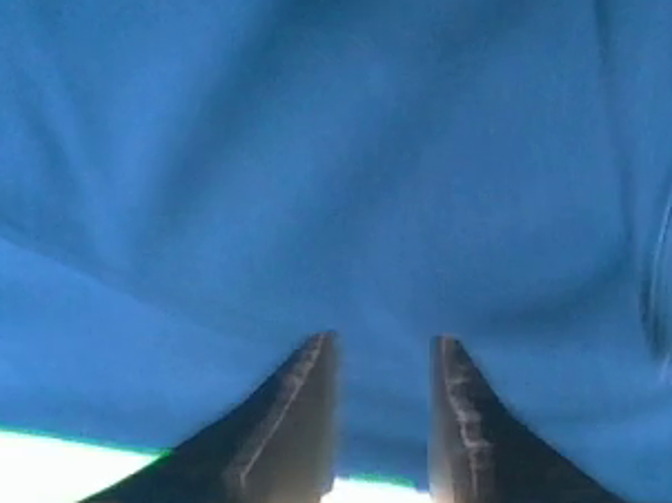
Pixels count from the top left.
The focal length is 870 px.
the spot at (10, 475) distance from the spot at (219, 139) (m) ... 0.183
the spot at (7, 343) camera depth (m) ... 0.316
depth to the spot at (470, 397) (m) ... 0.114
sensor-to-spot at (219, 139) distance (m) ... 0.257
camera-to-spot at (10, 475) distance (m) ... 0.355
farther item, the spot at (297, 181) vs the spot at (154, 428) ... spot at (154, 428)
